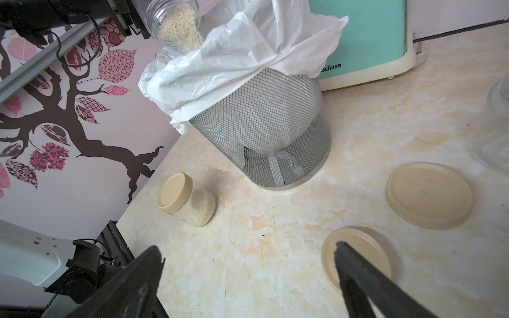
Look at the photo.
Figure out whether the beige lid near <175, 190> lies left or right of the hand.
left

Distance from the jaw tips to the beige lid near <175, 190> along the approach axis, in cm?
24.0 centimetres

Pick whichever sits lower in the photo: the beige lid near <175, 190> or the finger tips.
the finger tips

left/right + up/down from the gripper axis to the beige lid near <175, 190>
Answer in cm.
left: 15.5 centimetres, down: 14.6 centimetres

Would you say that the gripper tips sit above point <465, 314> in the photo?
yes

